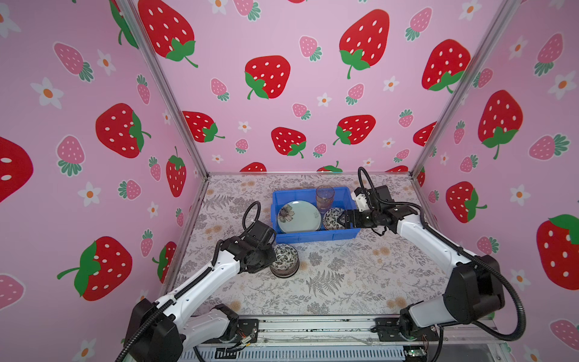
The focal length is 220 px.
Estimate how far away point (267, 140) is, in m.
1.118
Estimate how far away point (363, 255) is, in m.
0.941
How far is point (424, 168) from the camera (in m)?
1.209
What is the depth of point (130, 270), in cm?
72.5
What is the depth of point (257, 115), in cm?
100.8
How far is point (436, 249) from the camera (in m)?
0.502
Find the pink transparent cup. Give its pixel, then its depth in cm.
(324, 193), 102.8 cm
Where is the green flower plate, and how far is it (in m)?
(296, 216), 1.024 m
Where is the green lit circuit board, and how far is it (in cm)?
(408, 349), 72.7 cm
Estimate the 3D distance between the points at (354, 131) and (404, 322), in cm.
81.2
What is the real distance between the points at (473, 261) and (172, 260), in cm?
106.3
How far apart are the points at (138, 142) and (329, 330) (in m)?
0.929
